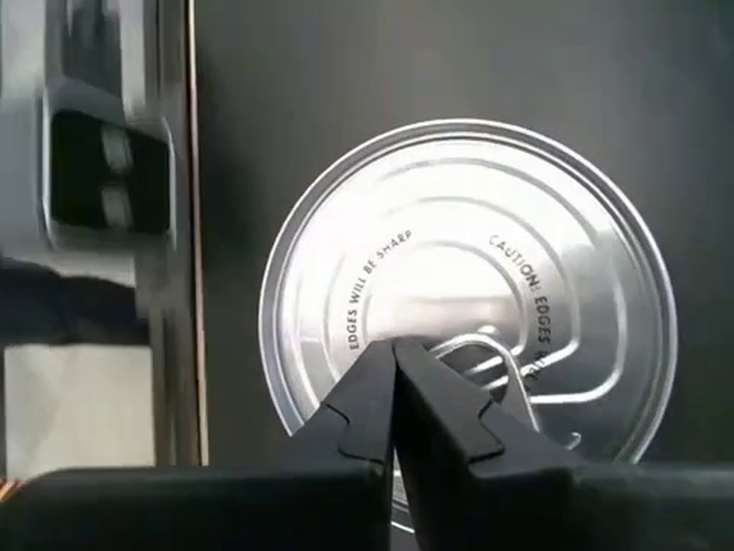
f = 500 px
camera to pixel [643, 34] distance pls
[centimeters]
10.2 cm

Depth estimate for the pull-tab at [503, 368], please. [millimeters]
110 mm

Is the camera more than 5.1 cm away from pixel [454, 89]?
Yes

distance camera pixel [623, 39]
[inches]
4.1 in

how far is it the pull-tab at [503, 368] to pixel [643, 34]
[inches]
2.9 in

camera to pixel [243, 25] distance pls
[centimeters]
13.2 cm

